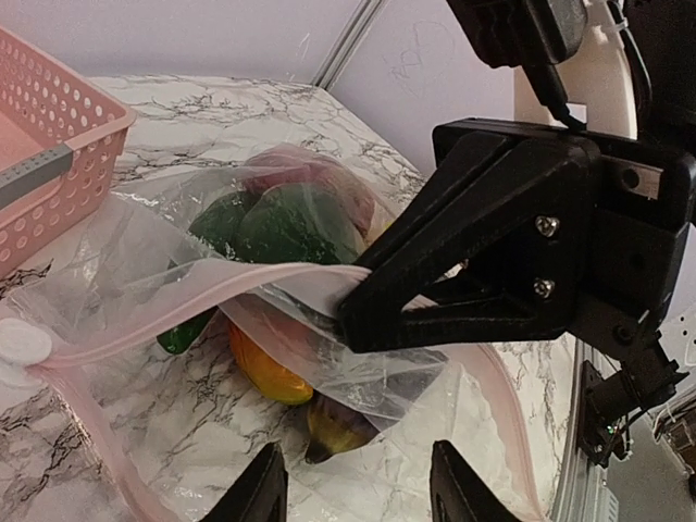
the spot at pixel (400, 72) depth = 65 cm
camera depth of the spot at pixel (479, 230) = 9 cm
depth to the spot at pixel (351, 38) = 66 cm
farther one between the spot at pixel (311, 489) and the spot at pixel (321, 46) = the spot at pixel (321, 46)
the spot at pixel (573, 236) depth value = 9 cm
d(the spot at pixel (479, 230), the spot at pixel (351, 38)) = 73 cm
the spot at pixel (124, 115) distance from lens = 20 cm
